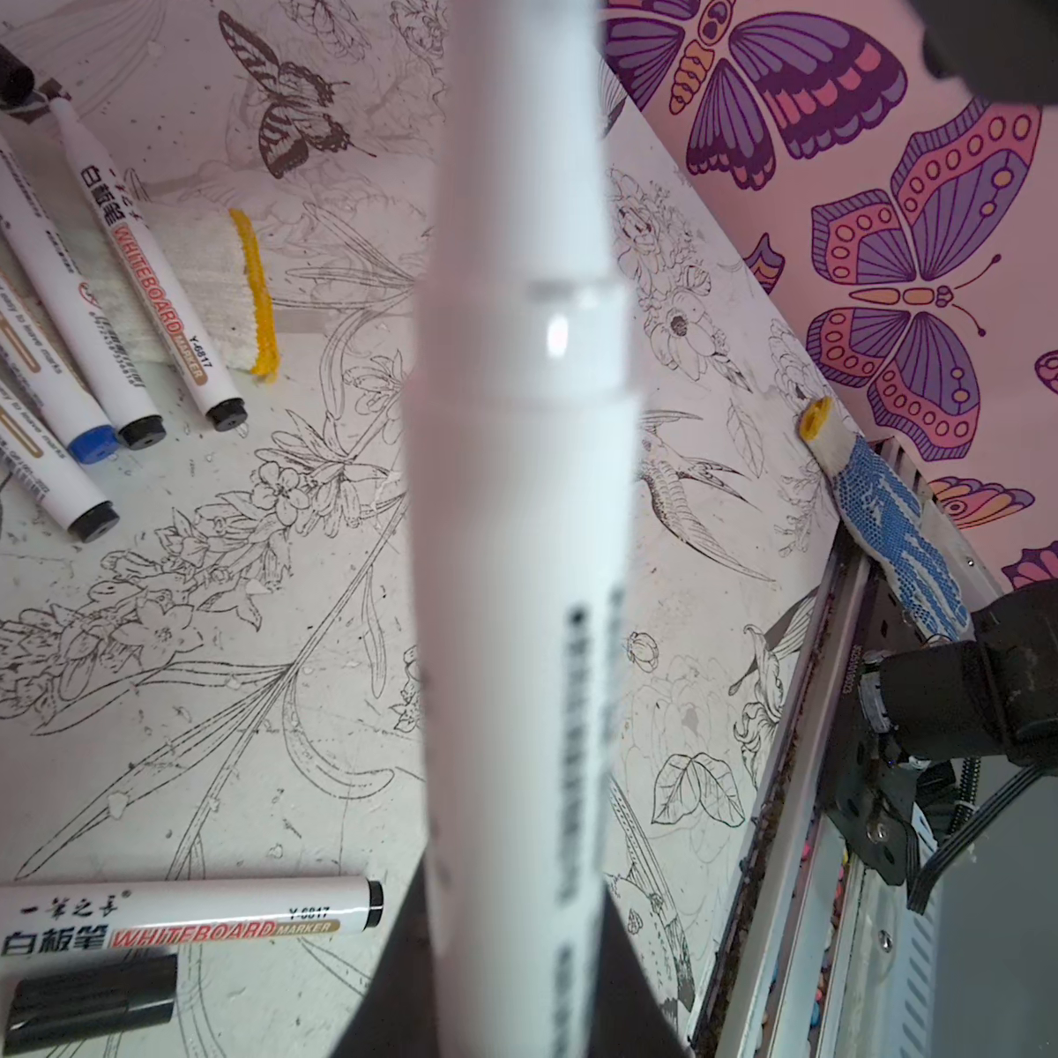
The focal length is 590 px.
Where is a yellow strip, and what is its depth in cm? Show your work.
Pixel: (266, 365)
Endpoints: (245, 214), (267, 380)
Size in the image = sqrt((267 - 245)**2 + (380 - 214)**2) = 167 px
Real size ~ 6.7 cm
Distance = focal length * real size / size in the image = 590 * 6.7 / 167 = 23.7 cm
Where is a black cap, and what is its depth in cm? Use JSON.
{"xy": [119, 997], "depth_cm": 14.6}
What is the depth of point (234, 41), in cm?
28.8
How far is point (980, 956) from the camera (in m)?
0.377
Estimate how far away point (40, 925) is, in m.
0.141
